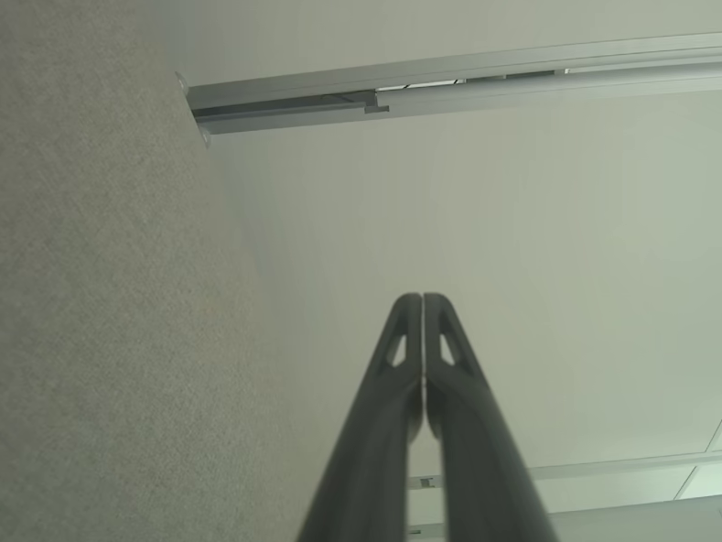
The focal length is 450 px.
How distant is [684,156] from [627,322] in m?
0.328

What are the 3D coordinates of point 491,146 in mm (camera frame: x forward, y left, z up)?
(609, -182, 173)

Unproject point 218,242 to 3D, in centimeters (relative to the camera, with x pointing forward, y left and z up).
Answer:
(33.3, 9.8, 2.0)

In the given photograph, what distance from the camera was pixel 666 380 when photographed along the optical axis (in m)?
0.868

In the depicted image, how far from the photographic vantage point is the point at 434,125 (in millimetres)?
601

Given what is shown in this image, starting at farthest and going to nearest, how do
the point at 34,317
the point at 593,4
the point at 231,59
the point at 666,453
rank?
the point at 666,453, the point at 231,59, the point at 593,4, the point at 34,317

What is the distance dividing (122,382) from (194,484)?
0.295 ft

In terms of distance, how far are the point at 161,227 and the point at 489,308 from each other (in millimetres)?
619

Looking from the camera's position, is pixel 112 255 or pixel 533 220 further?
pixel 533 220

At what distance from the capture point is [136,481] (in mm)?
232

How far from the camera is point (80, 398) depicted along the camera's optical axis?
0.658ft

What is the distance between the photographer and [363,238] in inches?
28.12

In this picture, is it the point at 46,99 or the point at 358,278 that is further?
the point at 358,278

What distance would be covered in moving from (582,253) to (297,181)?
1.501 ft

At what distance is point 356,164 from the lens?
25.30 inches

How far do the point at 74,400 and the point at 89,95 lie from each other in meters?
0.131

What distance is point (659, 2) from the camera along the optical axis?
0.473m

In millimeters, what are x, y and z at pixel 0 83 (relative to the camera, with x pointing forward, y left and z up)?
(169, 126, 66)

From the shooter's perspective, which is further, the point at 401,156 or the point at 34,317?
the point at 401,156

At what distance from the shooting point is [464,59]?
1.798 feet

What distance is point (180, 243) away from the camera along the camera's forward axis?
28.1 cm

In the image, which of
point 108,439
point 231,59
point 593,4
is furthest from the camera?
point 231,59

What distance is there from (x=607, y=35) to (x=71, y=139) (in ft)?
1.882
